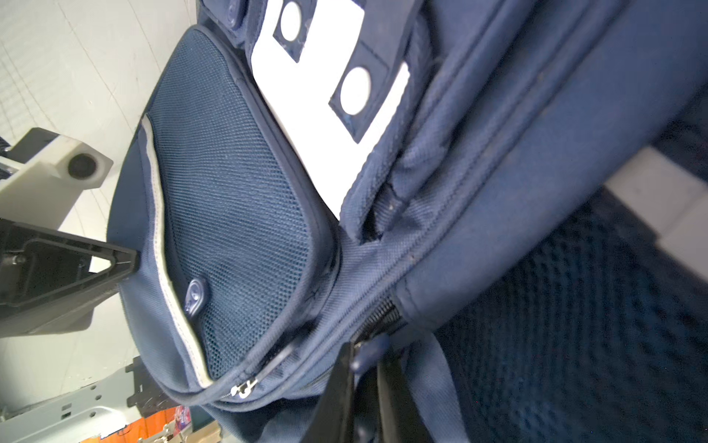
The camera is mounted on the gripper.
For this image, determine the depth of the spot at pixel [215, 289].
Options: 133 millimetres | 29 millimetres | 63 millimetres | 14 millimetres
133 millimetres
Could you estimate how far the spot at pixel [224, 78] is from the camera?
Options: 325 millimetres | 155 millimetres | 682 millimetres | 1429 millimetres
155 millimetres
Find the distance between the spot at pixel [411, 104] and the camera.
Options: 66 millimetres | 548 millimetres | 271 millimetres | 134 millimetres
66 millimetres
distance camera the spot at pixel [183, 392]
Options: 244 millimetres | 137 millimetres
137 millimetres
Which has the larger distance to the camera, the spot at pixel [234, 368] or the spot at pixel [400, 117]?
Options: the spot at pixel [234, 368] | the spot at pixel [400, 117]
the spot at pixel [234, 368]
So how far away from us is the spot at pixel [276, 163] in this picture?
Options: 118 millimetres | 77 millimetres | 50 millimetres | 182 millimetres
118 millimetres
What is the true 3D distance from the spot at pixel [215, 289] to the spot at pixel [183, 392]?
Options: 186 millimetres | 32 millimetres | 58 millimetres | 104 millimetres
58 millimetres
